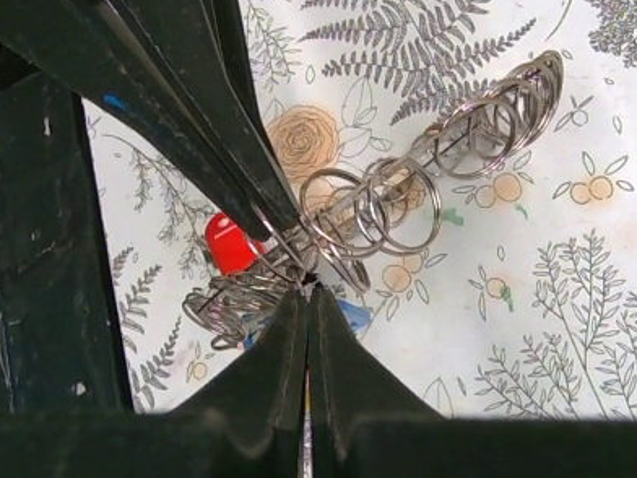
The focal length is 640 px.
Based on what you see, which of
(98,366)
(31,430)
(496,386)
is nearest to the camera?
(31,430)

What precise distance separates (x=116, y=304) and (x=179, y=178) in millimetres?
72

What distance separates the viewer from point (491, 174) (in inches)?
10.78

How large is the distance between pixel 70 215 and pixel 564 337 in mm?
254

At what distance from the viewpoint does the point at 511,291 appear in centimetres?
26.2

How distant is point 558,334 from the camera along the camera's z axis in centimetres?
25.4

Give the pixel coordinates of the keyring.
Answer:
[480, 130]

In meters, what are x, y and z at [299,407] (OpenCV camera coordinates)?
(-0.002, 0.022, 0.085)

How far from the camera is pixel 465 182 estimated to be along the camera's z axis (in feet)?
0.906

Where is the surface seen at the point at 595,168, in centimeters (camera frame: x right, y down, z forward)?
(11.4, -2.9, 26.1)

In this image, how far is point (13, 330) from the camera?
338 mm

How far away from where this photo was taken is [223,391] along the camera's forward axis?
86mm

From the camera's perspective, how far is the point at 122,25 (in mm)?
121

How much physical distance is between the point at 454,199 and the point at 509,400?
86 mm

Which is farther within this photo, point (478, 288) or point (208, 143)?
point (478, 288)

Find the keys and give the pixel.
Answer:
(226, 241)

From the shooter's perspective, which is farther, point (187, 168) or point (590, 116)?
point (590, 116)

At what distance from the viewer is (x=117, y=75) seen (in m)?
0.120

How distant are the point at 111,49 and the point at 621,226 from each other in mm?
212
